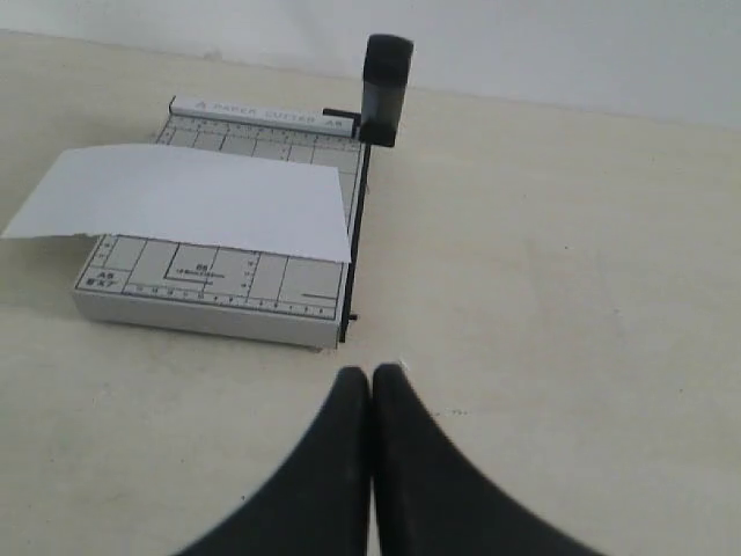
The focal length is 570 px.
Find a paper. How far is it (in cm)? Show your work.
Position in the image: (158, 191)
Opposite edges: (36, 188), (343, 210)
Apparent size = sqrt((343 - 36)^2 + (210 - 188)^2) = 308 px
Actual size: about 24.9 cm
Distance from the camera = focal length * actual size / apparent size = 570 * 24.9 / 308 = 46.1 cm
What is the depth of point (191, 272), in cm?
39.5
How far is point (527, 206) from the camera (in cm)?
52.5
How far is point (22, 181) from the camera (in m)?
0.49
